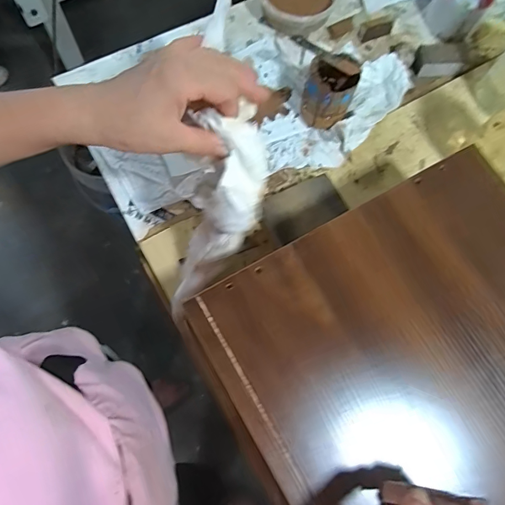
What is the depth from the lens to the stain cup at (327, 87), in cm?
53.7
